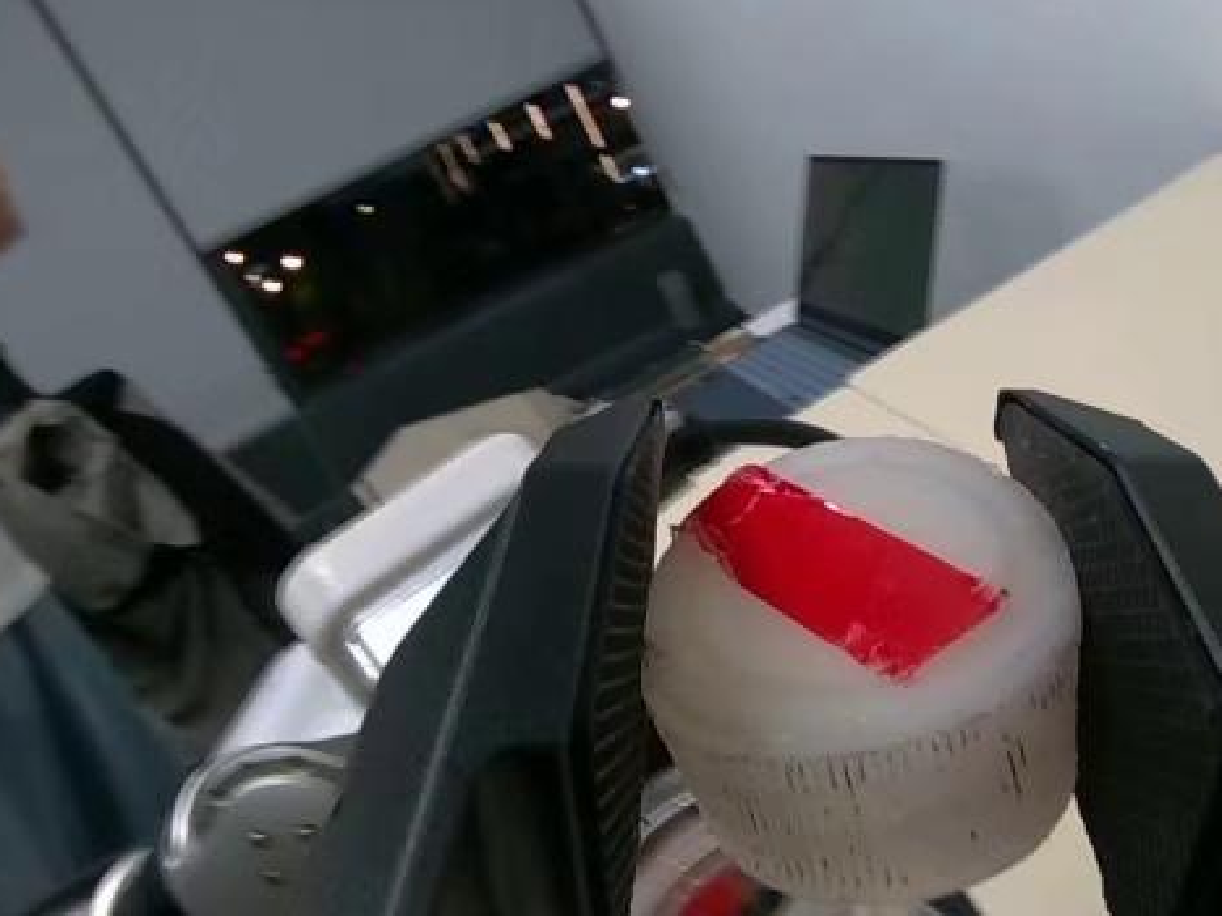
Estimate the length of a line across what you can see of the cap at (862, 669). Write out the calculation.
True size ~ 3.7 cm
Endpoints: (862, 440), (862, 898)
Size in pixels = 898 - 440 = 458 px
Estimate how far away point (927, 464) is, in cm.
9.0
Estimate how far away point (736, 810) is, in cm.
8.4
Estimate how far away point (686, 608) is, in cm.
8.4
